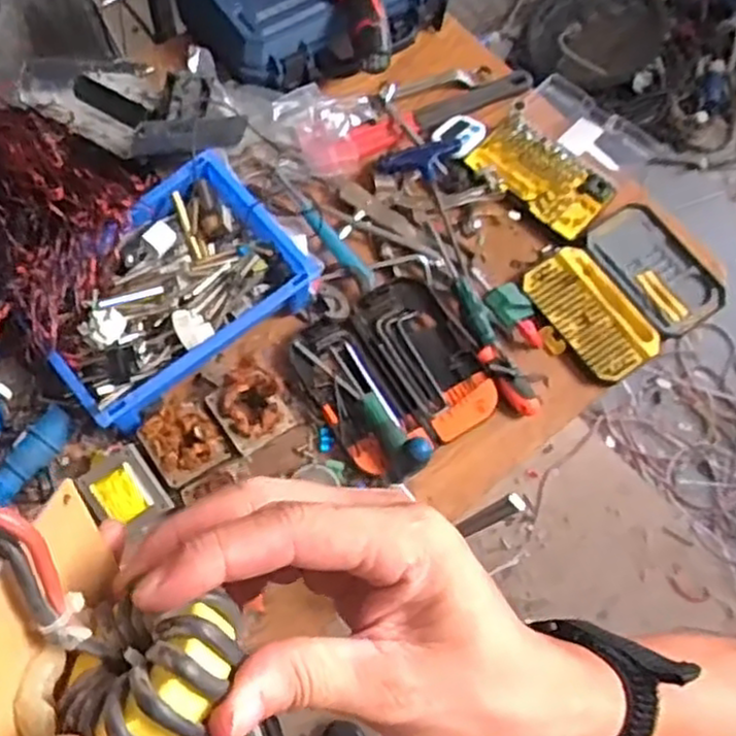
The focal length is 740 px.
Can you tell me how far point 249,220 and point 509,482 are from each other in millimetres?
990

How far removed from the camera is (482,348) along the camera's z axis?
96.0cm

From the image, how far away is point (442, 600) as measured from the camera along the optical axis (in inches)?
8.27

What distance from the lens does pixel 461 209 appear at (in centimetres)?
106.4

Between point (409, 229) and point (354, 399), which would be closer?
point (354, 399)

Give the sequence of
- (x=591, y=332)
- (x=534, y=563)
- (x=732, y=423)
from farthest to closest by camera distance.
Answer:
1. (x=732, y=423)
2. (x=534, y=563)
3. (x=591, y=332)

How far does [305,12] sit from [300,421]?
1.834 feet

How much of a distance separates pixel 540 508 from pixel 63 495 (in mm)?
1550

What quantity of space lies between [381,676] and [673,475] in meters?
1.78

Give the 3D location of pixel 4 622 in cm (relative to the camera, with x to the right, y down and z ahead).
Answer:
(-9.5, 6.6, 18.3)

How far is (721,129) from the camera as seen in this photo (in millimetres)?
2238

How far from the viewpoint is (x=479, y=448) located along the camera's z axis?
2.995 feet

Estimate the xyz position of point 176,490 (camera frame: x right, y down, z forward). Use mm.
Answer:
(-220, 141, 830)

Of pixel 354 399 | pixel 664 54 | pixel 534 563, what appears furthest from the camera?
pixel 664 54

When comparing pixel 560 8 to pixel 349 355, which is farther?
pixel 560 8

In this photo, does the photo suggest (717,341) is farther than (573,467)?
Yes

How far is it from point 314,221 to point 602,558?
1062mm

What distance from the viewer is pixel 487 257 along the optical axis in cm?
103.9

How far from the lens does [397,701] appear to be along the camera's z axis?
203 mm

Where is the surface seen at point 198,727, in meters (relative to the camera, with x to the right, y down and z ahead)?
(-0.043, 0.090, 0.178)

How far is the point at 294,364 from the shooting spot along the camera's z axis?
932mm

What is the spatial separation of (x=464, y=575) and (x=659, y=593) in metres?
1.57

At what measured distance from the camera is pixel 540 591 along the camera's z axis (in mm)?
1586
